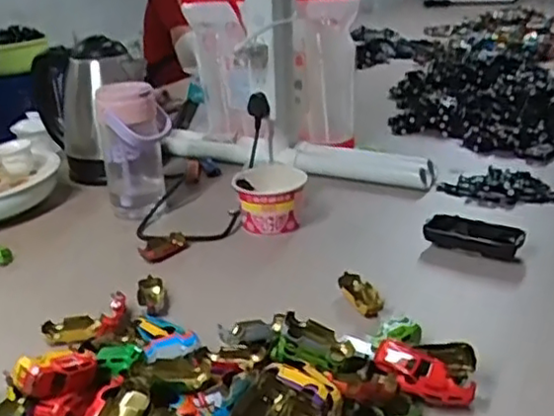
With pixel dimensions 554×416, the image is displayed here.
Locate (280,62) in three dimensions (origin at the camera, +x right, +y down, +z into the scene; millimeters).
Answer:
(6, -221, 1015)

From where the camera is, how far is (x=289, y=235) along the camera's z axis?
0.838 meters

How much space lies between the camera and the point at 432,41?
1.338 metres

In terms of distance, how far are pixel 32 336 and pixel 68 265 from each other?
16.9cm

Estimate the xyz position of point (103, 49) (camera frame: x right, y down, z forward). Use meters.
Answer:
(-0.278, -0.253, 1.055)

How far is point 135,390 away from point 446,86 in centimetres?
73.3

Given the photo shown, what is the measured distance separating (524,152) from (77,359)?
64.8 centimetres

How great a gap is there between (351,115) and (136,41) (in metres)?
1.788

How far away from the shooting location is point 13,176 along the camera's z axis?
983mm

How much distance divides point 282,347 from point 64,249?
402 mm

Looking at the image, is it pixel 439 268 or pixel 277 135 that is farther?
pixel 277 135

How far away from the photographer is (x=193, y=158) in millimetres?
1121

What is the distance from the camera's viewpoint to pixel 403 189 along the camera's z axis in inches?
35.72

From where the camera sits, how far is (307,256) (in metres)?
0.831

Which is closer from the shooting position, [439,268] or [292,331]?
[292,331]

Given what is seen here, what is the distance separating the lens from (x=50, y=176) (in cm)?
99.5

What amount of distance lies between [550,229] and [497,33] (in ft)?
1.632

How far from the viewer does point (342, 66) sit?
1.083 metres

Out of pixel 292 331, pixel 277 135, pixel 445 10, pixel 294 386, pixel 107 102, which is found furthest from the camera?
pixel 445 10

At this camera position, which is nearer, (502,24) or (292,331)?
(292,331)

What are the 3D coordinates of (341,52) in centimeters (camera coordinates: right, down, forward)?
(10.2, -24.6, 106.4)

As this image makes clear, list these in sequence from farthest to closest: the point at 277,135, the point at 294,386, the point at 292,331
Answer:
the point at 277,135 → the point at 292,331 → the point at 294,386

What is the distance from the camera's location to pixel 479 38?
45.07 inches
